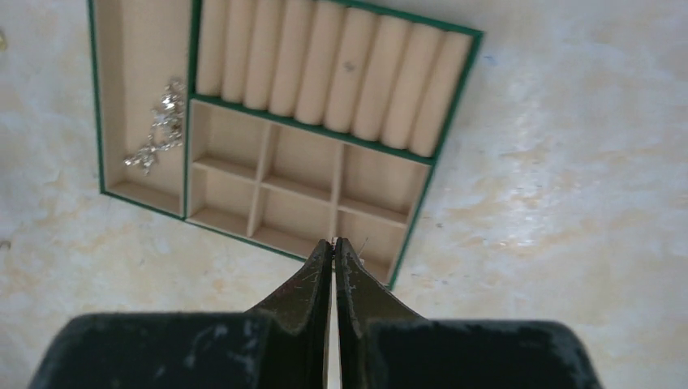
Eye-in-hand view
**Distance from camera: which is greater, the spot at (84, 181) or the spot at (395, 89)? Tell me briefly.**
It would be the spot at (84, 181).

**I want the one farther from the camera, the spot at (292, 61) or the spot at (634, 340). Tell me briefly.**
That would be the spot at (634, 340).

**Kindly provide the distance between the spot at (634, 340) and the spot at (84, 181). Use centimeters. Tell me briefly.**
About 41.1cm, straight-line.

